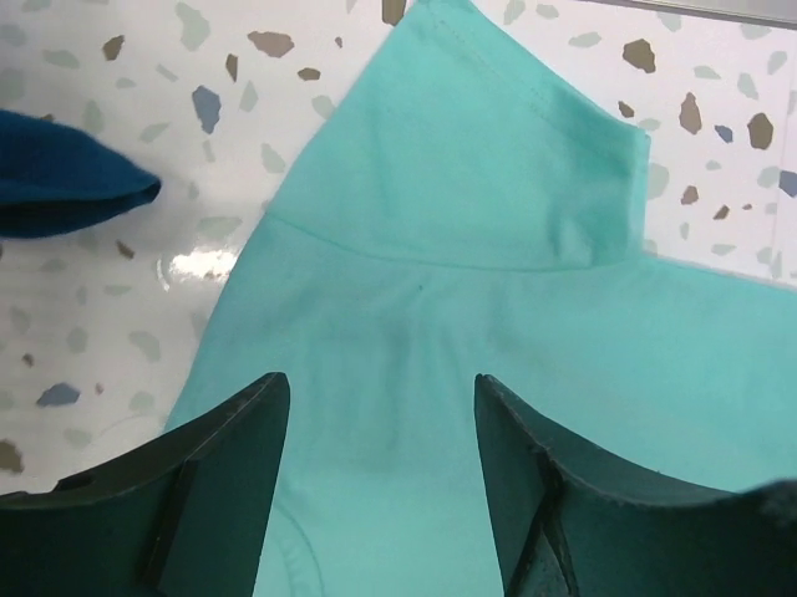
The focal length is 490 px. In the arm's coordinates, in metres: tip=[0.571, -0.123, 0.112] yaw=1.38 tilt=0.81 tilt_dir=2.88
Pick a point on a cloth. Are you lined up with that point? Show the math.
Cloth: pixel (450, 236)
Going straight down, the gripper lands at: (373, 345)
Offset right in the picture ≈ 0.038 m
Offset up in the picture ≈ 0.055 m
Picture right, in the arm's axes = (cos(yaw), sin(yaw)) = (cos(1.38), sin(1.38)) = (0.190, 0.982)
Picture up, in the arm's axes = (-sin(yaw), cos(yaw)) = (-0.982, 0.190)
Move = offset right × picture right + offset up × picture up = 0.038 × (0.190, 0.982) + 0.055 × (-0.982, 0.190) = (-0.047, 0.048) m
Goal = tip + move = (0.571, -0.123) + (-0.047, 0.048) = (0.524, -0.075) m
Distance to move = √((-0.047)² + 0.048²) = 0.067 m
Lined up (within 0.02 m)? 0.067 ≥ 0.02, so no
